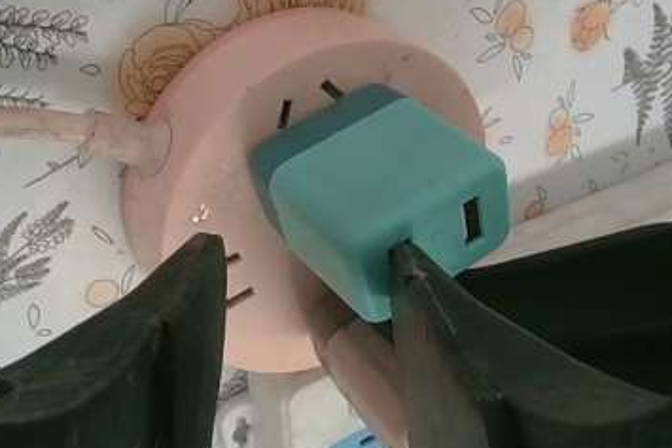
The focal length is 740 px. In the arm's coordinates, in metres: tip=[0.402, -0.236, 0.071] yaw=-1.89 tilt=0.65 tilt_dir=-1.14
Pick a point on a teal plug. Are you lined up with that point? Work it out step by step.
Teal plug: at (379, 178)
Spot straight below the gripper: (294, 242)
Error right in the picture ≈ 0.014 m
Error up in the picture ≈ 0.015 m
Picture right, in the arm's axes = (cos(yaw), sin(yaw)) = (cos(-1.89), sin(-1.89)) = (-0.314, -0.949)
Picture up, in the arm's axes = (-sin(yaw), cos(yaw)) = (0.949, -0.314)
Move = error right × picture right + error up × picture up = 0.014 × (-0.314, -0.949) + 0.015 × (0.949, -0.314) = (0.010, -0.018) m
New position = tip + move = (0.402, -0.236) + (0.010, -0.018) = (0.412, -0.254) m
Length of the move = √(0.010² + (-0.018)²) = 0.021 m
Lined up (within 0.02 m)? 0.021 ≥ 0.02, so no
